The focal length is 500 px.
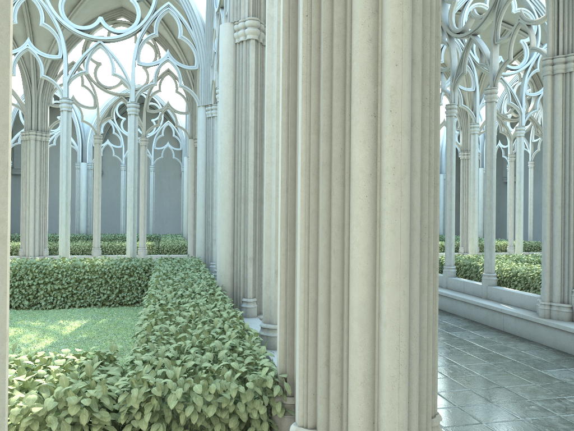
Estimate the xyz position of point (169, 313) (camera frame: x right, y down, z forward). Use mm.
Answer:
(-1090, 904, 4592)

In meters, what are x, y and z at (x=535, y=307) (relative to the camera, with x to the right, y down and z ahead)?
(3.78, 1.40, 7.58)

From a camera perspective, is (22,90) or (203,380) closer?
(203,380)

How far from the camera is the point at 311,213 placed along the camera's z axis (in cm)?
225

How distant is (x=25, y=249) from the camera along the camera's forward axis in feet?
45.4

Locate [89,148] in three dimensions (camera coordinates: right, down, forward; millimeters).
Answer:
(-8810, -2970, 22228)

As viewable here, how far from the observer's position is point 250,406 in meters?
2.59

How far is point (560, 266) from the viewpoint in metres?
6.99

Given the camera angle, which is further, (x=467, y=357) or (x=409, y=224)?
(x=467, y=357)

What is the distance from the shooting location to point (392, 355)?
206 cm

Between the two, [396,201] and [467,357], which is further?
[467,357]

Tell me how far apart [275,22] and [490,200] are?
19.2 feet

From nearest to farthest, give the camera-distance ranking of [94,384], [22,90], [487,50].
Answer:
[94,384]
[487,50]
[22,90]

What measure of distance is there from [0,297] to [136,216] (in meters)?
8.48

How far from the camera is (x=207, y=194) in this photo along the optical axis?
10.4m

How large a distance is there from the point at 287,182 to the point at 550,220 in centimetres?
580

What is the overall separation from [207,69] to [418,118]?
8.86 metres

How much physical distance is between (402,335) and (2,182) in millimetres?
1731

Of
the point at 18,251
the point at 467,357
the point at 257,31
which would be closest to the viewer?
the point at 257,31

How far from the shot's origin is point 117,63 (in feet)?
33.0

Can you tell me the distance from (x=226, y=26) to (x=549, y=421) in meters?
5.30

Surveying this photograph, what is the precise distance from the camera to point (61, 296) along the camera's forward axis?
29.6 ft

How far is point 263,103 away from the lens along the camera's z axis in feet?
19.7
